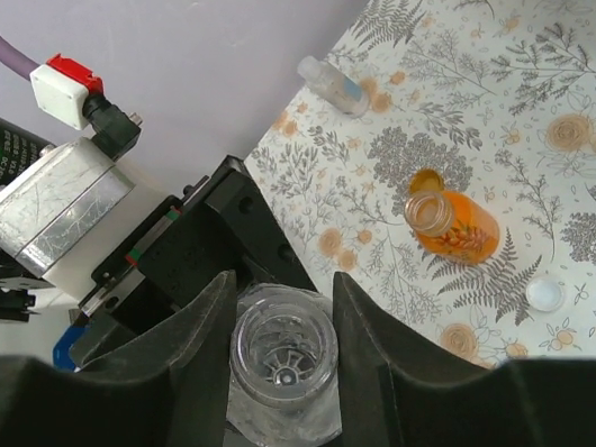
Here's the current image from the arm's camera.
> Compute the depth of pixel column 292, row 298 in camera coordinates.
13.2 centimeters.
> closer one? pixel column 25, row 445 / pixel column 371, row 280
Pixel column 25, row 445.
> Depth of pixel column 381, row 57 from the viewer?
62.6 centimeters.
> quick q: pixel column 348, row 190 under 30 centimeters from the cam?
No.
